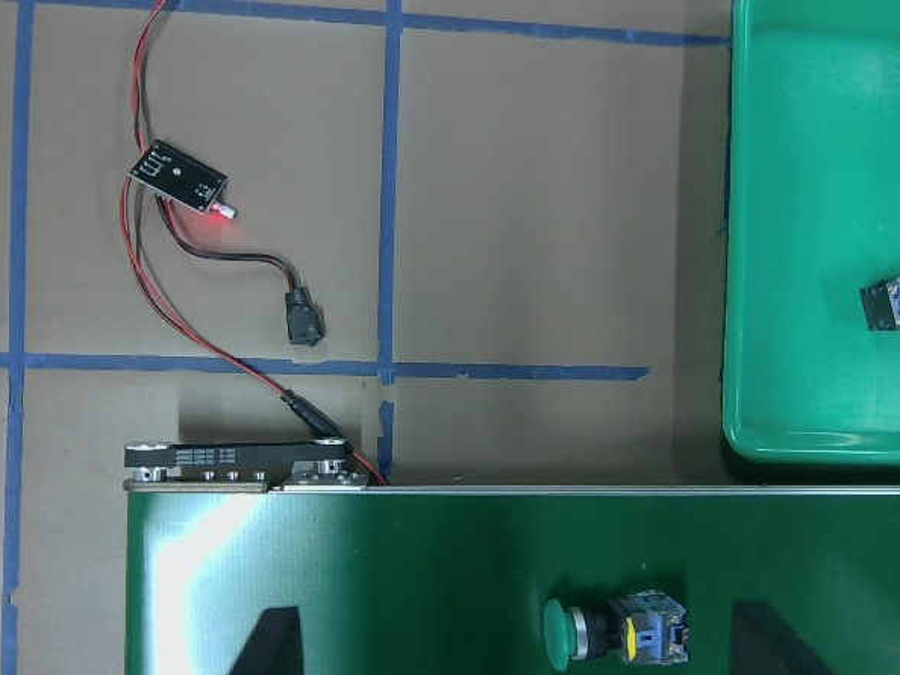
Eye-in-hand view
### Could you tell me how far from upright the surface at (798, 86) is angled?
90 deg

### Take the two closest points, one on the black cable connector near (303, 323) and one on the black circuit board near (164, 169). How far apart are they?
7.2 cm

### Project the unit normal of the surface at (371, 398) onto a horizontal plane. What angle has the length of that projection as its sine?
0 deg

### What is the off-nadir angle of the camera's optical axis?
6 deg

